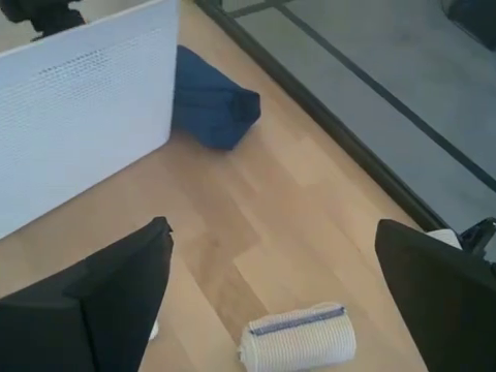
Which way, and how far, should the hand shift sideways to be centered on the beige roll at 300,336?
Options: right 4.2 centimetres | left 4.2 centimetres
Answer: right 4.2 centimetres
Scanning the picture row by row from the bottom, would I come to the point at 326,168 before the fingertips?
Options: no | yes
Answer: no
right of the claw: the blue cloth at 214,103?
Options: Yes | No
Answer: No
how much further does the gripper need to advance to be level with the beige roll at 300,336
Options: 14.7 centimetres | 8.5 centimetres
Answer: 14.7 centimetres
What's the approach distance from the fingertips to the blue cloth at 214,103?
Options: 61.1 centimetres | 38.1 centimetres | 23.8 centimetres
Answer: 38.1 centimetres
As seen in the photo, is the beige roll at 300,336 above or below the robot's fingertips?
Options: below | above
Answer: below
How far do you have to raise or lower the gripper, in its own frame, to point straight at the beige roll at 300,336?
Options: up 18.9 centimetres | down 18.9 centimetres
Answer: down 18.9 centimetres
